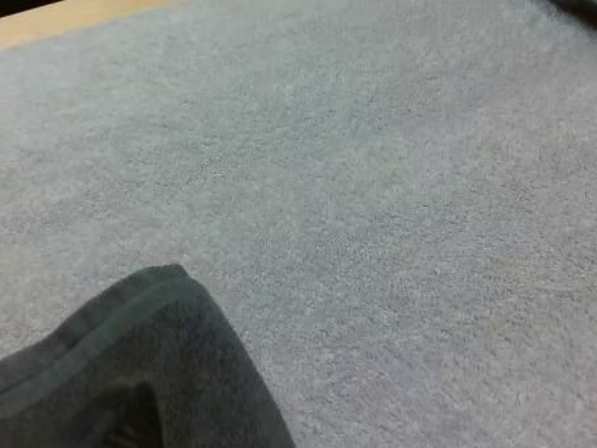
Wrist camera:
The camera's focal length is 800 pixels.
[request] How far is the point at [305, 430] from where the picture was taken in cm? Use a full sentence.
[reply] From where the picture was taken, the point at [305, 430] is about 34.9 cm away.
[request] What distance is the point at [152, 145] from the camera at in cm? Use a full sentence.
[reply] The distance between the lens and the point at [152, 145] is 51.2 cm.
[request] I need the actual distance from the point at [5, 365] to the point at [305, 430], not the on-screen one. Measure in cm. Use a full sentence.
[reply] Between the point at [5, 365] and the point at [305, 430], the distance is 12.7 cm.
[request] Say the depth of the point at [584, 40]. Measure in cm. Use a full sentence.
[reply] In camera coordinates, the point at [584, 40] has a depth of 52.1 cm.
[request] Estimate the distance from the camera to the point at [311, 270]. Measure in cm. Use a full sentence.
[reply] From where the picture was taken, the point at [311, 270] is about 41.5 cm away.
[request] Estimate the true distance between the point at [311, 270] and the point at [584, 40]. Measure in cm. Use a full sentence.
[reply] Going straight from the point at [311, 270] to the point at [584, 40] covers 25.6 cm.
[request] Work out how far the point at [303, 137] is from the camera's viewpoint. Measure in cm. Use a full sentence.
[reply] Seen from the camera, the point at [303, 137] lies at a depth of 49.5 cm.
